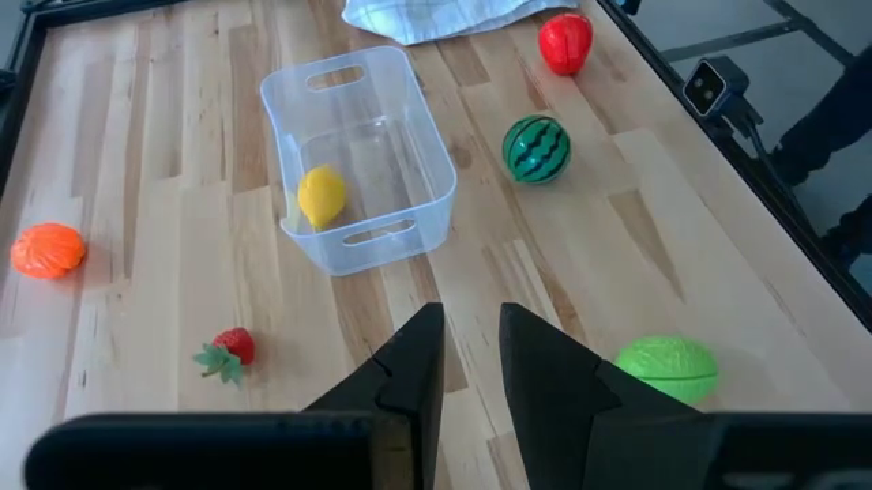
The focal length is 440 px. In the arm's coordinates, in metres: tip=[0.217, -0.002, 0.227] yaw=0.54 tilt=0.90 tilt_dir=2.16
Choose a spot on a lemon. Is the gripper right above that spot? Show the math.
Lemon: at (319, 192)
Where the gripper would land: (475, 453)
Error right in the image ~ -0.131 m
Error up in the image ~ 0.210 m
Image right, in the arm's axes = (cos(yaw), sin(yaw)) = (cos(0.54), sin(0.54)) = (0.858, 0.514)
Image up, in the arm's axes = (-sin(yaw), cos(yaw)) = (-0.514, 0.858)
Move = error right * image right + error up * image up = -0.131 * (0.858, 0.514) + 0.210 * (-0.514, 0.858) = (-0.220, 0.113) m
New position = tip + move = (0.217, -0.002) + (-0.220, 0.113) = (-0.003, 0.111) m
Length of the move = sqrt((-0.220)**2 + 0.113**2) = 0.247 m
Lined up (within 0.02 m)? 0.247 >= 0.02, so no
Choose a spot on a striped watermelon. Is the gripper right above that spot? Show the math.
Striped watermelon: at (537, 140)
Where the gripper would land: (475, 453)
Error right in the image ~ 0.065 m
Error up in the image ~ 0.249 m
Image right, in the arm's axes = (cos(yaw), sin(yaw)) = (cos(0.54), sin(0.54)) = (0.858, 0.514)
Image up, in the arm's axes = (-sin(yaw), cos(yaw)) = (-0.514, 0.858)
Move = error right * image right + error up * image up = 0.065 * (0.858, 0.514) + 0.249 * (-0.514, 0.858) = (-0.072, 0.247) m
New position = tip + move = (0.217, -0.002) + (-0.072, 0.247) = (0.145, 0.245) m
Length of the move = sqrt((-0.072)**2 + 0.247**2) = 0.257 m
Lined up (within 0.02 m)? 0.257 >= 0.02, so no
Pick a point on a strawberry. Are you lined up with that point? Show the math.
Strawberry: at (228, 354)
Where the gripper would land: (475, 453)
Error right in the image ~ -0.183 m
Error up in the image ~ 0.066 m
Image right, in the arm's axes = (cos(yaw), sin(yaw)) = (cos(0.54), sin(0.54)) = (0.858, 0.514)
Image up, in the arm's axes = (-sin(yaw), cos(yaw)) = (-0.514, 0.858)
Move = error right * image right + error up * image up = -0.183 * (0.858, 0.514) + 0.066 * (-0.514, 0.858) = (-0.191, -0.037) m
New position = tip + move = (0.217, -0.002) + (-0.191, -0.037) = (0.026, -0.039) m
Length of the move = sqrt((-0.191)**2 + (-0.037)**2) = 0.195 m
Lined up (within 0.02 m)? 0.195 >= 0.02, so no
